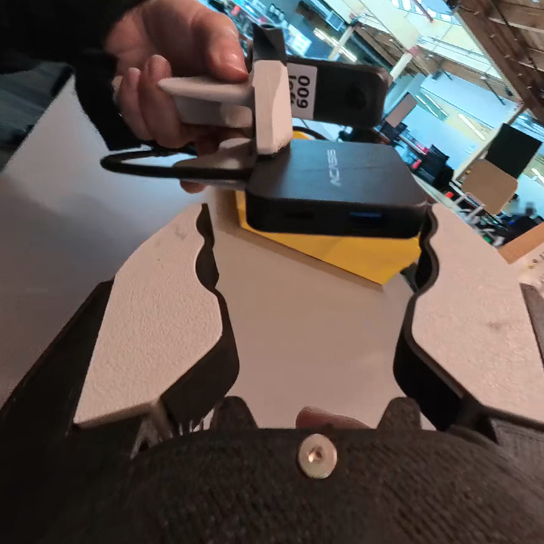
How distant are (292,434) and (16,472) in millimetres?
42

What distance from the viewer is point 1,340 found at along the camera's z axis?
0.683 ft

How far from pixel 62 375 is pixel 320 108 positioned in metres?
0.234

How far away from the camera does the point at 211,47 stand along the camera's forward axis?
154mm

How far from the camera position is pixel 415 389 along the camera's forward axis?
0.073 m

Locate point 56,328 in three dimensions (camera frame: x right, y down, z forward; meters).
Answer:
(-0.125, 0.030, 0.227)

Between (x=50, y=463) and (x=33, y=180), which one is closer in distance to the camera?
(x=50, y=463)

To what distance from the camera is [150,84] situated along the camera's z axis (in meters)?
0.178

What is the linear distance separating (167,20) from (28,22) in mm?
106

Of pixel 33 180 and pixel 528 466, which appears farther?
pixel 33 180

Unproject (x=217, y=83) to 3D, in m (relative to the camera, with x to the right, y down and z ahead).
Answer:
(-0.024, -0.088, 0.148)

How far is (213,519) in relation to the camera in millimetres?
50

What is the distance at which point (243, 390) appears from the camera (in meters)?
0.265

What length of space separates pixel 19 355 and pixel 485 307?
22.8cm

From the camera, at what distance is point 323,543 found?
47 mm

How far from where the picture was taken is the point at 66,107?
39.6 centimetres
